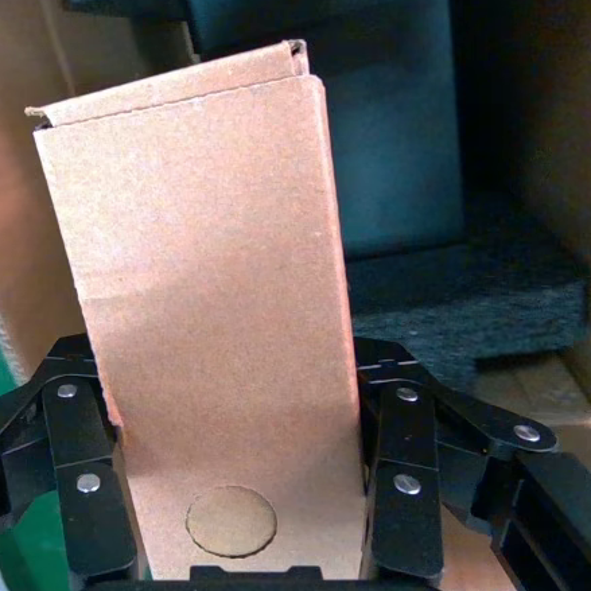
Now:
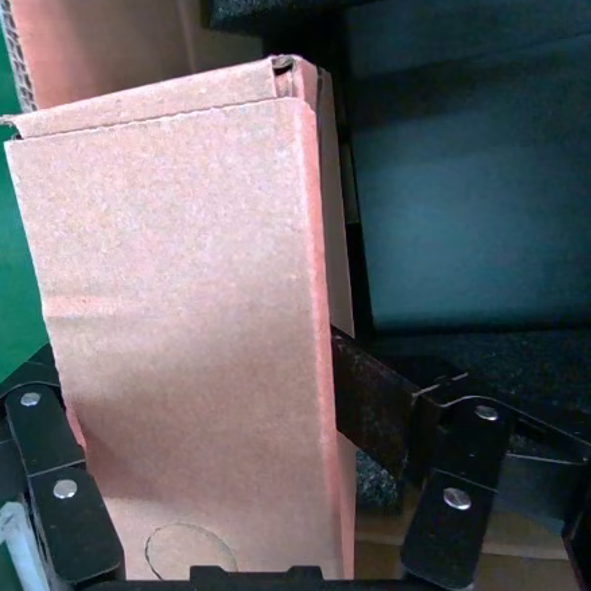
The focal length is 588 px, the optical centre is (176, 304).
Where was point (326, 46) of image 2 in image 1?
[179, 22]
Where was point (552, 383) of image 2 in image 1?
[383, 296]
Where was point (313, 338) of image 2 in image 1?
moved
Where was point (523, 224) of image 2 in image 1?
[356, 167]
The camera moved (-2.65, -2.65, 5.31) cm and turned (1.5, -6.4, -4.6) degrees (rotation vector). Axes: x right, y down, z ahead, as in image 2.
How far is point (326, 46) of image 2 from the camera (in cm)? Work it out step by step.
In image 1: (179, 22)
Lens distortion: small
Corrected for the turn = (179, 22) rotated by (-1.5, 6.4, 4.6) degrees = (267, 42)
Parallax in x = 267 - 326 = -59 px
Pixels from centre = 267 - 176 = 91 px
Depth = (focal length · move right - pixels from centre · move ahead) / parallax = (588 · (-2.65) - 91 · 5.31) / (-59) = (-1558.2 - 483.21) / (-59) = -2041.41 / (-59) = 34.6 cm
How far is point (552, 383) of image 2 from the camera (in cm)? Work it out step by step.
In image 1: (383, 296)
Lens distortion: small
Corrected for the turn = (383, 296) rotated by (-1.5, 6.4, 4.6) degrees = (460, 332)
Parallax in x = 460 - 552 = -92 px
Pixels from centre = 460 - 176 = 284 px
Depth = (focal length · move right - pixels from centre · move ahead) / parallax = (588 · (-2.65) - 284 · 5.31) / (-92) = (-1558.2 - 1508.04) / (-92) = -3066.24 / (-92) = 33.3 cm
